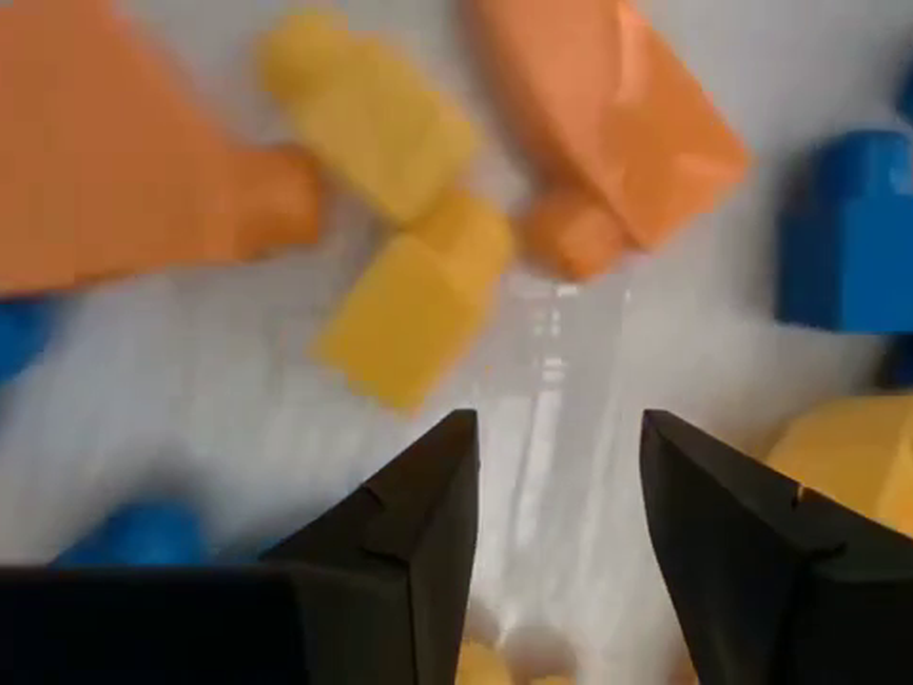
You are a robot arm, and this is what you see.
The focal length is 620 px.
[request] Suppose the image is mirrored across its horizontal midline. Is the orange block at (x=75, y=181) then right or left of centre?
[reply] Left
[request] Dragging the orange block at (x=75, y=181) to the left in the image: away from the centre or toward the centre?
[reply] Away from the centre
